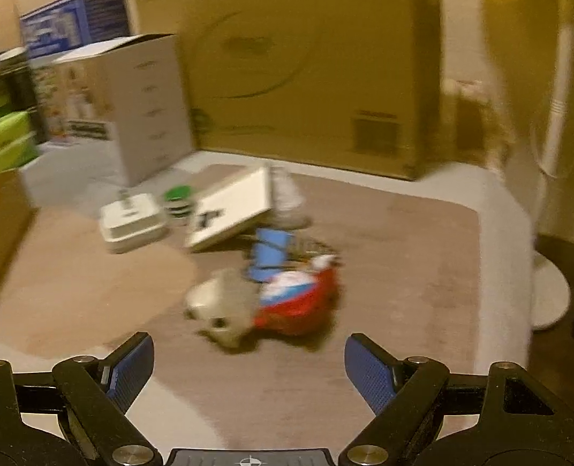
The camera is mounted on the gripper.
> Compare the point at (x=217, y=318) with the adapter at pixel (x=132, y=220): which one is closer to the camera? Return JSON.
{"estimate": "point at (x=217, y=318)"}
> Compare the point at (x=483, y=140) with the point at (x=424, y=30): which one is closer to the camera? Return JSON.
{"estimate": "point at (x=424, y=30)"}
> Compare the point at (x=520, y=347) with the point at (x=187, y=235): which one is closer to the camera? Return JSON.
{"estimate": "point at (x=520, y=347)"}
> Compare the point at (x=458, y=274) with the point at (x=405, y=96): which one is closer to the camera? Return JSON.
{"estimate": "point at (x=458, y=274)"}
> What is the Euclidean distance between the point at (x=458, y=274) and the adapter at pixel (x=132, y=220) (cm)? Return JSON.
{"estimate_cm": 30.1}
